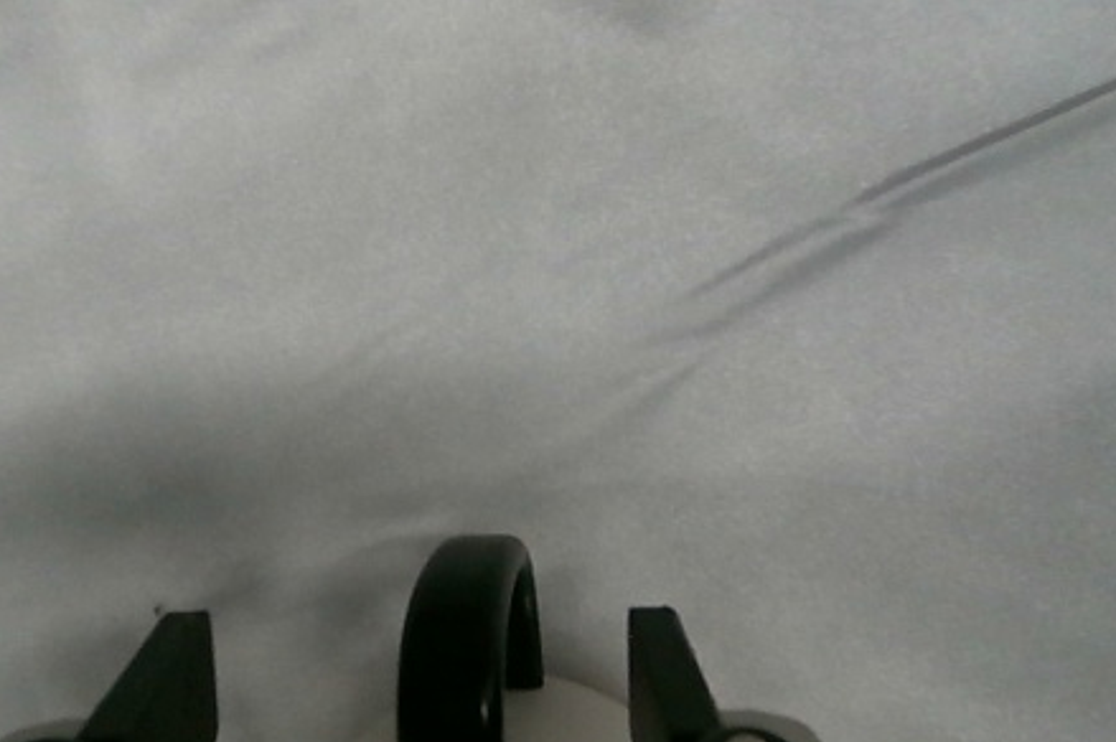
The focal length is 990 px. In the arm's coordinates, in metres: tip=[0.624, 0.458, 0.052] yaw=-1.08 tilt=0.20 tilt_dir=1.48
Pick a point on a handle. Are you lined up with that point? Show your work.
Handle: pixel (469, 677)
Going straight down, the gripper lands at: (421, 644)
Offset right in the picture ≈ 0.012 m
Offset up in the picture ≈ 0.003 m
Picture right, in the arm's axes = (cos(yaw), sin(yaw)) = (cos(-1.08), sin(-1.08)) = (0.471, -0.882)
Picture up, in the arm's axes = (-sin(yaw), cos(yaw)) = (0.882, 0.471)
Move = offset right * picture right + offset up * picture up = 0.012 * (0.471, -0.882) + 0.003 * (0.882, 0.471) = (0.008, -0.009) m
Target = tip + move = (0.624, 0.458) + (0.008, -0.009) = (0.632, 0.449) m
Distance to move = sqrt(0.008^2 + (-0.009)^2) = 0.012 m
Lined up (within 0.02 m)? 0.012 < 0.02, so yes
